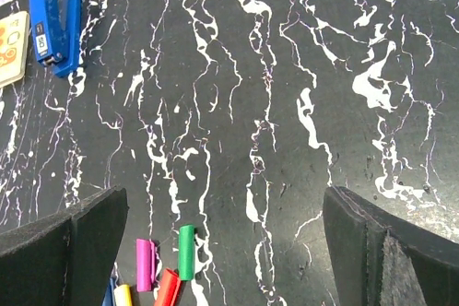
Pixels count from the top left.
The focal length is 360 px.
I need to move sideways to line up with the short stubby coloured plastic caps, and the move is 3.6 cm to the left.
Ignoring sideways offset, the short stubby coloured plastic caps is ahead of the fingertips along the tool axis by 3.8 cm.
